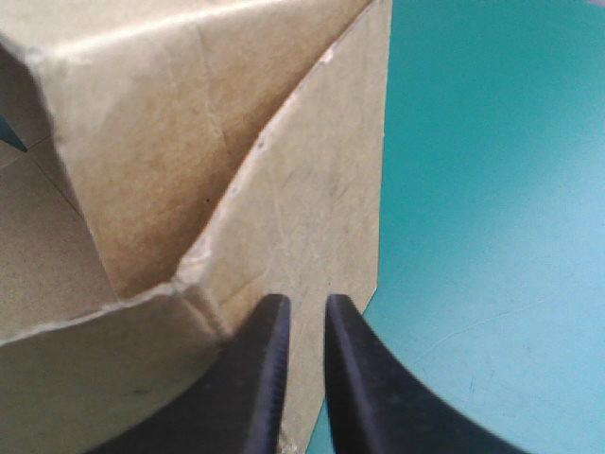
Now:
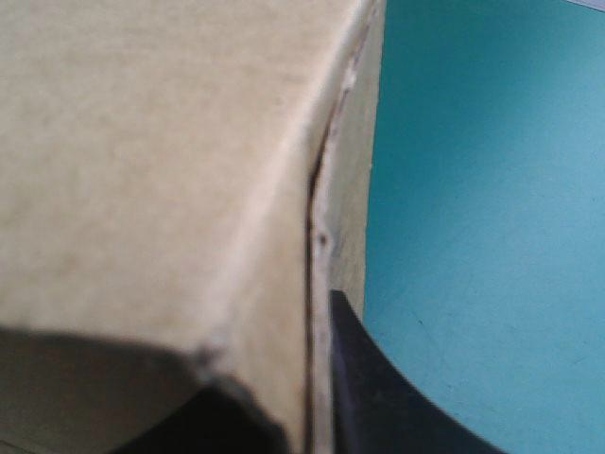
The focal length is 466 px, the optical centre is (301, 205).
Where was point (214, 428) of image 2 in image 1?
on the gripper
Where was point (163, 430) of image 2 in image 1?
on the gripper
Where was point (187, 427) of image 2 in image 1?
on the gripper
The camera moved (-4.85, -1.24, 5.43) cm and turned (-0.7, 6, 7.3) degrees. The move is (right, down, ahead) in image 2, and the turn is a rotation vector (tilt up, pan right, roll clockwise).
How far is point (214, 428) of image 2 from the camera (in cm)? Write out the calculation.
Match in image 1: it moves with the camera, so can't triangulate
Depth by eye: about 6.4 cm
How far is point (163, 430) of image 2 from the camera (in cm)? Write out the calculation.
Match in image 1: it moves with the camera, so can't triangulate
Depth by eye: about 6.4 cm
